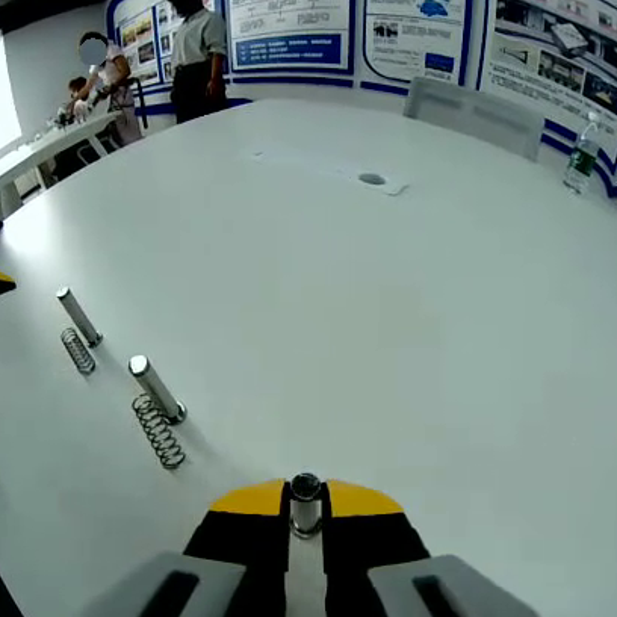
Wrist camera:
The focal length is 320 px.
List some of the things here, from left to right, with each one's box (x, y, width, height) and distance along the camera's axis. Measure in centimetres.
- metal spring: [60, 327, 35, 48]; 20.7 cm
- metal spring: [132, 393, 54, 77]; 16.7 cm
- gray chair: [404, 77, 140, 85]; 61.0 cm

